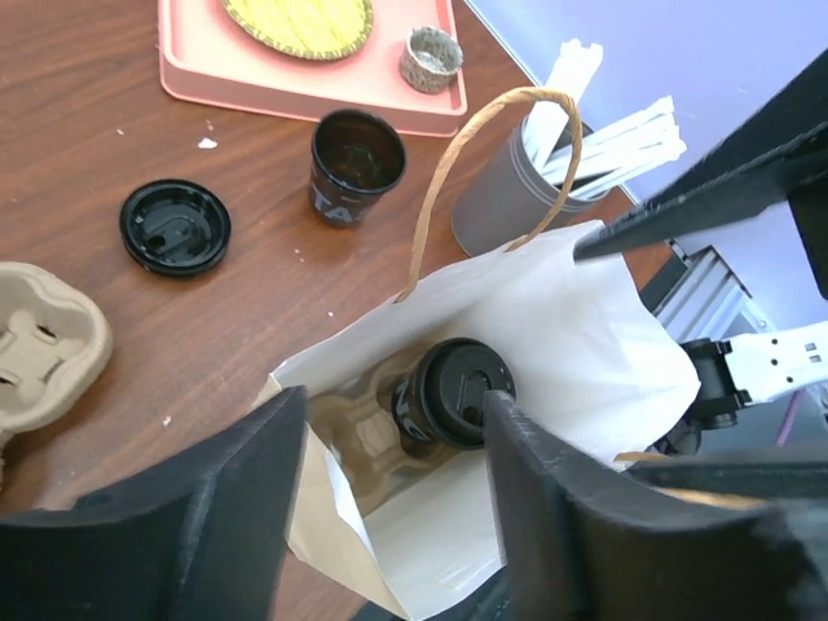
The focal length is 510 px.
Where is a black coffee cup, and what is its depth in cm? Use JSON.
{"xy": [357, 149], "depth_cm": 49.0}
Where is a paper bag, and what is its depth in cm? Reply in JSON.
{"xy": [604, 381], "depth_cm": 33.6}
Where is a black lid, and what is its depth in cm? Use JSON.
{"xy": [174, 220], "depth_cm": 45.6}
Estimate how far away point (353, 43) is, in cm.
58.2
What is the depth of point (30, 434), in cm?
38.0
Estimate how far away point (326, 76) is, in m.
0.572
